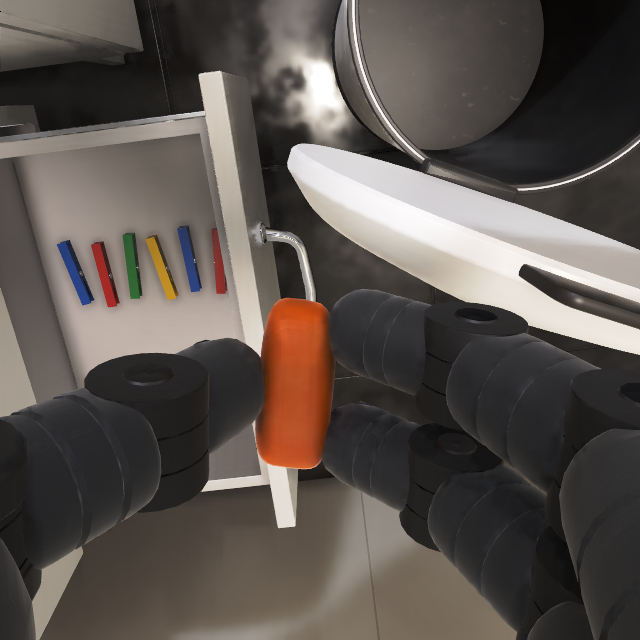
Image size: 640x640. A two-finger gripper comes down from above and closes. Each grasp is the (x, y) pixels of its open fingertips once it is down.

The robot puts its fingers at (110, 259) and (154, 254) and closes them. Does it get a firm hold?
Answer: No

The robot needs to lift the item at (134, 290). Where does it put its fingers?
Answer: [[119, 265], [148, 264]]

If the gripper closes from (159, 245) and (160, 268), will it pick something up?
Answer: No

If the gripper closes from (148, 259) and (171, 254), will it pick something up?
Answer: Yes

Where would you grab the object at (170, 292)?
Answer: [[149, 270], [178, 263]]

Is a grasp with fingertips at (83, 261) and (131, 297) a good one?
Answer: No

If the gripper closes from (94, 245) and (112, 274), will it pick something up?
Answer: No

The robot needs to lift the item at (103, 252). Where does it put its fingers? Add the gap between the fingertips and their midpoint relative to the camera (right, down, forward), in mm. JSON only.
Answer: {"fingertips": [[92, 275], [121, 271]], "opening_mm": 33, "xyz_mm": [-238, -52, 682]}

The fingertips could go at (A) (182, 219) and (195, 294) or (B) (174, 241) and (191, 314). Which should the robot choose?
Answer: A

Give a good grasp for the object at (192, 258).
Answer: [[176, 260], [205, 255]]

